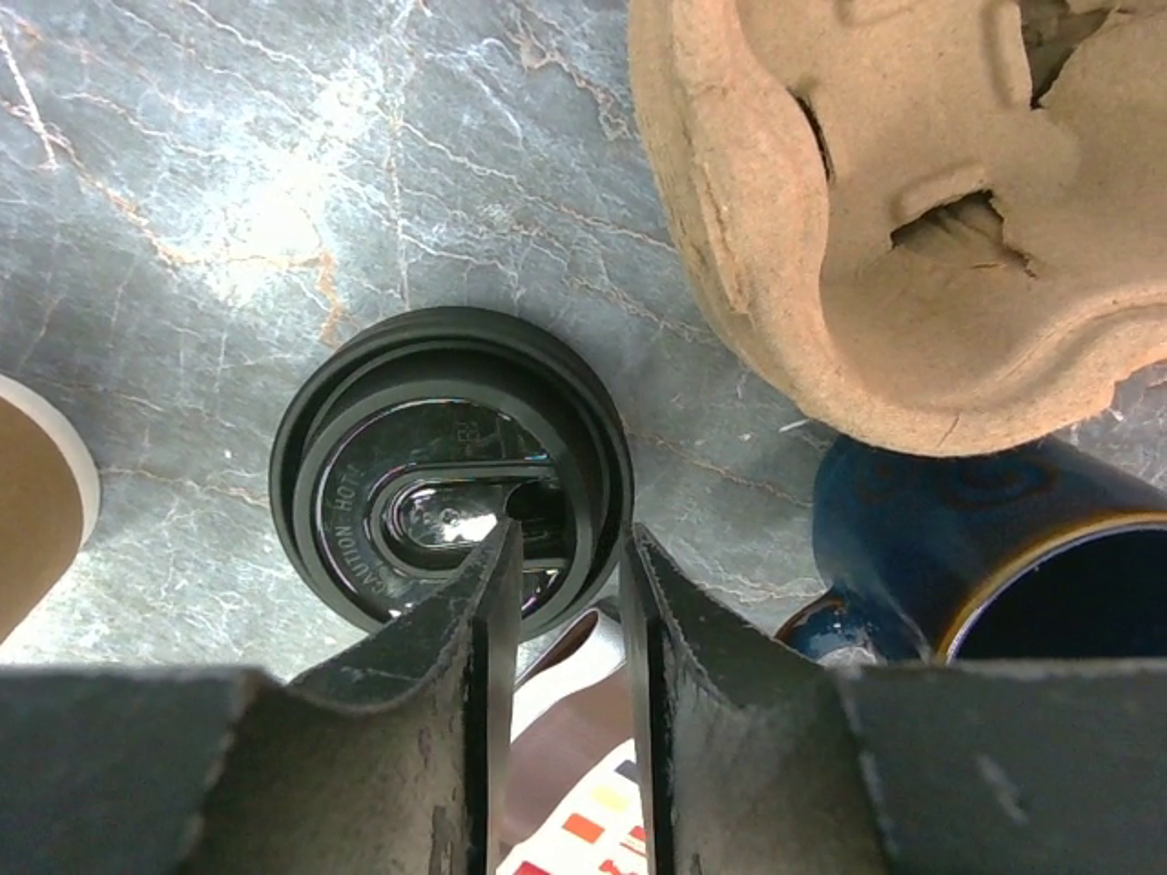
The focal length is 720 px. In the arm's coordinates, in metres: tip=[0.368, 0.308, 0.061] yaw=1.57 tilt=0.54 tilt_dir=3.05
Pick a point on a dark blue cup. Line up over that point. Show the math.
Dark blue cup: pixel (1018, 555)
Going straight down, the gripper lands at: (567, 510)
Error right in the image ≈ 0.074 m
Error up in the image ≈ 0.011 m, ignoring height (the point only appears below the landing spot because of the viewpoint)
Image right, in the arm's axes = (cos(yaw), sin(yaw)) = (cos(1.57), sin(1.57)) = (0.001, 1.000)
Image up, in the arm's axes = (-sin(yaw), cos(yaw)) = (-1.000, 0.001)
Move = error right · image right + error up · image up = 0.074 · (0.001, 1.000) + 0.011 · (-1.000, 0.001) = (-0.011, 0.074) m
New position = tip + move = (0.368, 0.308) + (-0.011, 0.074) = (0.357, 0.382) m
Length of the move = √((-0.011)² + 0.074²) = 0.075 m
Already lined up (within 0.02 m)? 0.075 ≥ 0.02, so no
